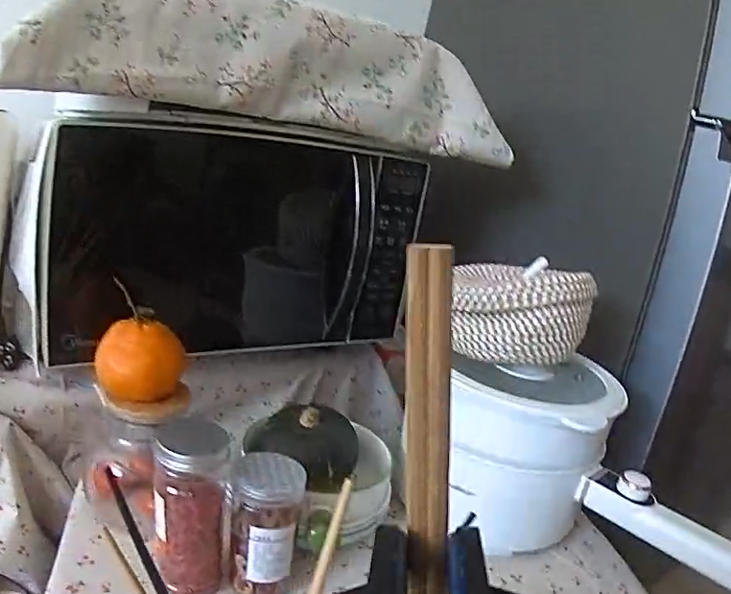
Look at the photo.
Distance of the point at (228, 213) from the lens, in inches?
24.0 inches.
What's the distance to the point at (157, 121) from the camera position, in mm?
537 millimetres, roughly.
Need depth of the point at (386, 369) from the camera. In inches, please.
34.3 inches from the camera.
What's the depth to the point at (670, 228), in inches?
Somewhere near 25.8 inches.
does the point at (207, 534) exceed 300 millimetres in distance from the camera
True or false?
True
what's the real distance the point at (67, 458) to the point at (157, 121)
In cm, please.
Estimated: 37.9 centimetres.
